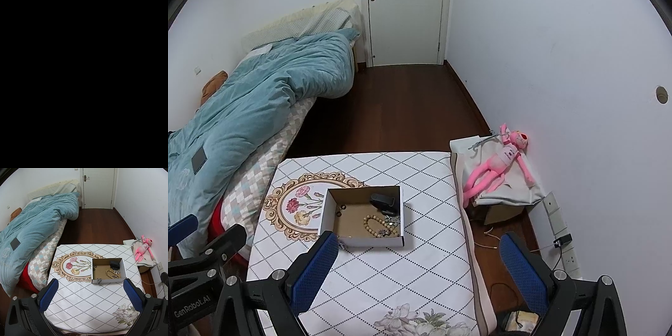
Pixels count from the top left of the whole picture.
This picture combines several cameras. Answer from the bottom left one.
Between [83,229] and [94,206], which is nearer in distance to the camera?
[83,229]

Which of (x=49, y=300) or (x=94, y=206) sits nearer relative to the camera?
(x=49, y=300)

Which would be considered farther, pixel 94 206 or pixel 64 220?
pixel 94 206

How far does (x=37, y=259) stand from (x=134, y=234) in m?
1.42

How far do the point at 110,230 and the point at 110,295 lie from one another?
125.5 cm

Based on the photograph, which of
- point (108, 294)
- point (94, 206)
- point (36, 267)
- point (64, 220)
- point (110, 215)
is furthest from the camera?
point (94, 206)

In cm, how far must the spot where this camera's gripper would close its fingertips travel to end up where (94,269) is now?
33.8

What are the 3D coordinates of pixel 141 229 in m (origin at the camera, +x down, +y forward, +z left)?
(-0.359, 0.933, -0.849)

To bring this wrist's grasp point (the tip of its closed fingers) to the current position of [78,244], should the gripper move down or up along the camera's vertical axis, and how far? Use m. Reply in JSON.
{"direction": "up", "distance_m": 0.094}

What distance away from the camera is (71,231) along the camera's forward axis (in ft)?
4.64

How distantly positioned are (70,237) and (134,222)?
1147 mm

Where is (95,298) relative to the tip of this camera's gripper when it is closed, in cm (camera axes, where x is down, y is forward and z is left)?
(19.8, 22.3, -4.6)

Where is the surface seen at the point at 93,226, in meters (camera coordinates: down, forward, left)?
(-0.481, 1.464, -0.181)

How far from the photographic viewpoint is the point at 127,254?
50.7cm

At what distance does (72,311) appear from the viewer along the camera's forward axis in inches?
12.39

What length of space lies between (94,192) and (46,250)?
2023 millimetres

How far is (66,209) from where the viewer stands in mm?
786

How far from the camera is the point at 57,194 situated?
5.087 feet

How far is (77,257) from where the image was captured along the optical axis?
52.0 cm

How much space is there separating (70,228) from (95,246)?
1057mm

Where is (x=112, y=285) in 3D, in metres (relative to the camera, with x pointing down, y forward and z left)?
(0.185, 0.387, -0.154)

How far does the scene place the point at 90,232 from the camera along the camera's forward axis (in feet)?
4.48

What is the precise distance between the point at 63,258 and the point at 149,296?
51.2 centimetres

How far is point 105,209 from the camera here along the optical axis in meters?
2.03

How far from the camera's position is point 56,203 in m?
1.01

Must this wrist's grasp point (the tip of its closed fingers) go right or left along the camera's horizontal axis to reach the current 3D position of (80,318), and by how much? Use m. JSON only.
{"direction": "left", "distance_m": 0.034}

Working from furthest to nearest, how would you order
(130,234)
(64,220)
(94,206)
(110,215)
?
1. (94,206)
2. (110,215)
3. (130,234)
4. (64,220)
